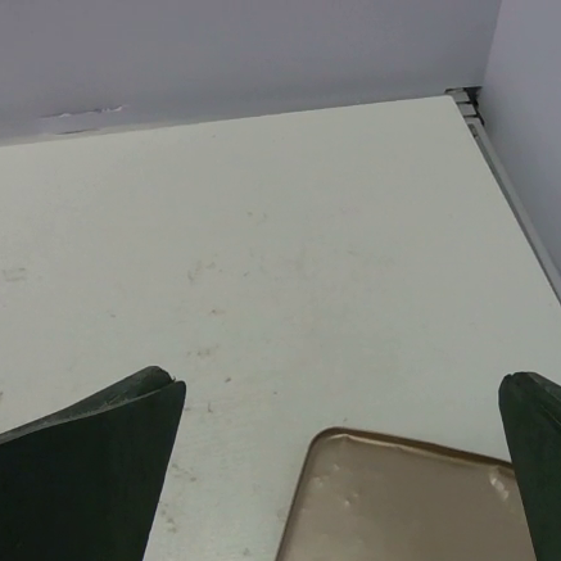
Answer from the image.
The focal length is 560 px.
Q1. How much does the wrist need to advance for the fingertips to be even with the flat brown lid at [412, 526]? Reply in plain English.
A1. The axial distance from the jaws to the flat brown lid at [412, 526] is 5.5 cm.

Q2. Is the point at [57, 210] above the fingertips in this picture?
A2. Yes.

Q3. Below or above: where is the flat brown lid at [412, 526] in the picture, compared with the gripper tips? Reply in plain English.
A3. In the picture, the flat brown lid at [412, 526] is below the gripper tips.

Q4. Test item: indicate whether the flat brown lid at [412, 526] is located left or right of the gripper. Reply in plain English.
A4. Relative to the end effector, the flat brown lid at [412, 526] falls on the right.

